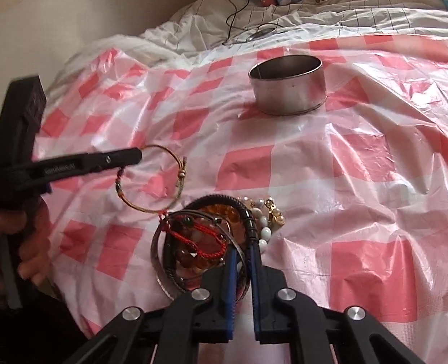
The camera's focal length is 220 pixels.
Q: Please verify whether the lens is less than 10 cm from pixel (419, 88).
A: no
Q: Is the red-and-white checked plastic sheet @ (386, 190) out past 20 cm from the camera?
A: no
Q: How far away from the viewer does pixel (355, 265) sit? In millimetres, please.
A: 107
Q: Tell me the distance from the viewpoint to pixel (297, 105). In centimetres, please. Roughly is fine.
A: 24
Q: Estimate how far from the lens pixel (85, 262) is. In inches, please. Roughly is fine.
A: 8
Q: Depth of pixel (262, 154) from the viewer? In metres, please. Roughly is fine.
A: 0.22
